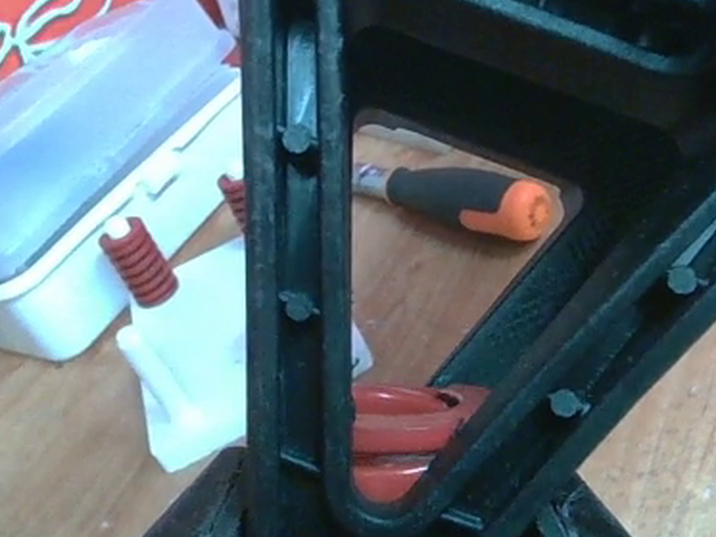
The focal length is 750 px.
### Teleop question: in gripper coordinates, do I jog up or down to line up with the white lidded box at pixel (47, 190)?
down

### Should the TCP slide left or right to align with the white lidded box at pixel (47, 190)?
left

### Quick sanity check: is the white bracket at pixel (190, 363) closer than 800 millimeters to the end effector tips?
yep

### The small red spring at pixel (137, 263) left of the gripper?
yep

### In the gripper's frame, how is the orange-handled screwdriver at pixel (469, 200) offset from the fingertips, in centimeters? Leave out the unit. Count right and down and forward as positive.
(4.4, 10.5, 32.3)

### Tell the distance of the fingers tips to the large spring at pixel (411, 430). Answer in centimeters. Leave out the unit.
1.8

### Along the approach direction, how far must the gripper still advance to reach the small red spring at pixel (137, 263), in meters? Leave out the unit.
0.327

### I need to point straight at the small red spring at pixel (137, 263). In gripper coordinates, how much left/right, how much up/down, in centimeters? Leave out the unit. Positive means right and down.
(-15.6, 15.0)

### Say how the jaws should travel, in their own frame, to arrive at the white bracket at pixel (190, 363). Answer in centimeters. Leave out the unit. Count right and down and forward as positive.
(-11.2, 18.2, 26.9)

